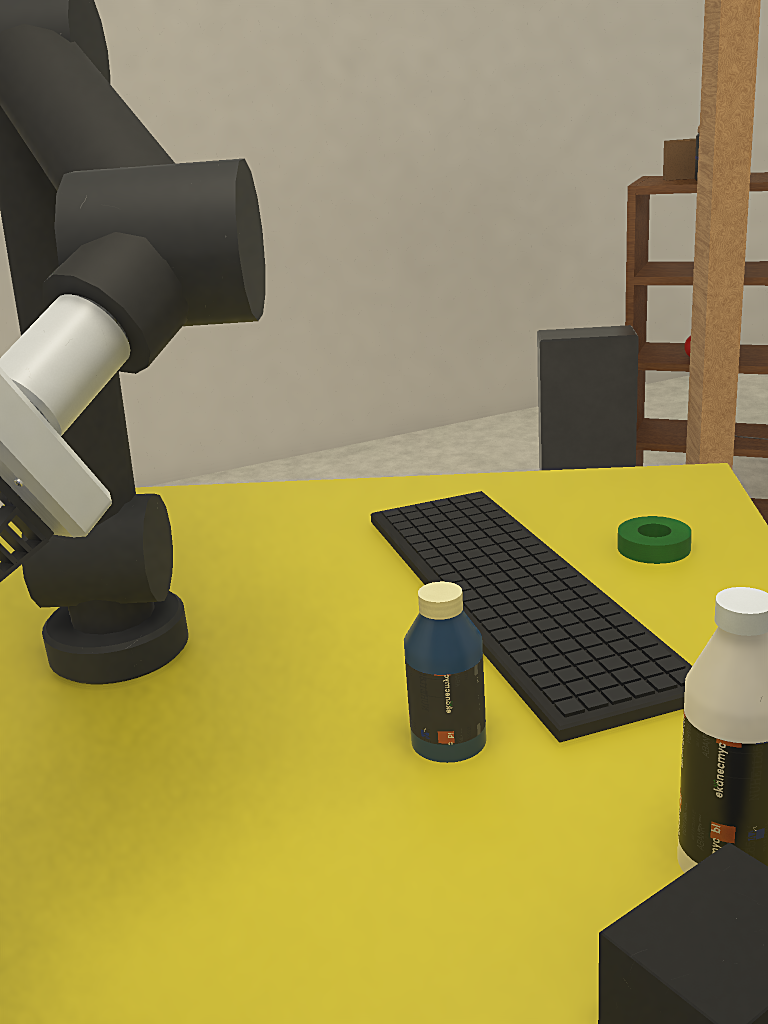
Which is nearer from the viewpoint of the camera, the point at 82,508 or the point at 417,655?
the point at 82,508

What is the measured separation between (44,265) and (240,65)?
2.799 metres

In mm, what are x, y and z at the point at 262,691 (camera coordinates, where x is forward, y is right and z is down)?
(830, -97, 143)

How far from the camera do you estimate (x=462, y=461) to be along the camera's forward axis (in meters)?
3.628

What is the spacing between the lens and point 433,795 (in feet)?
2.283

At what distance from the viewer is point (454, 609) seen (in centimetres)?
69.7

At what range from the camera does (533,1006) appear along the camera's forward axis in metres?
0.535

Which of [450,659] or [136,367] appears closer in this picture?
[136,367]

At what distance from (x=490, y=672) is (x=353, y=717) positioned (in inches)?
4.70

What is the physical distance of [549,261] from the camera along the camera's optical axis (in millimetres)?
3940

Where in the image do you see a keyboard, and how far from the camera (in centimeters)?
(539, 617), 87.2 centimeters

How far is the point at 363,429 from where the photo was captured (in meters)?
3.877

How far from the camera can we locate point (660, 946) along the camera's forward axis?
1.573 ft

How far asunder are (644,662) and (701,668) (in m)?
0.236

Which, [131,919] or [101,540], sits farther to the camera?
[101,540]

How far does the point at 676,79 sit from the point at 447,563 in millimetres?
3498

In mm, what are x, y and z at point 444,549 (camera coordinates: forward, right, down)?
(1008, 58, 36)

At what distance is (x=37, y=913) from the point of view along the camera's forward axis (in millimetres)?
622
